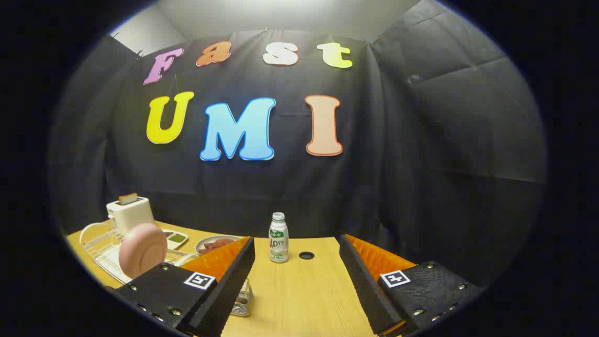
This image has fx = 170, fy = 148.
Looking at this photo, what's the depth of the drink bottle at x=278, y=237? I need it in inches. Format: JSON Answer: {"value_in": 17.0}
Looking at this photo, what's the depth of pixel x=388, y=76? I need it in inches. Format: JSON Answer: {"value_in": 24.7}
Looking at this photo, what's the depth of pixel x=168, y=93? I need it in inches. Format: JSON Answer: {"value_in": 24.7}
Looking at this photo, what's the depth of pixel x=173, y=228? I need it in inches. Format: JSON Answer: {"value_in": 23.2}
Looking at this photo, what's the depth of pixel x=402, y=118? I need it in inches. Format: JSON Answer: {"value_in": 23.0}
Looking at this photo, what's the depth of pixel x=418, y=155? I need it in inches. Format: JSON Answer: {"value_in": 20.3}
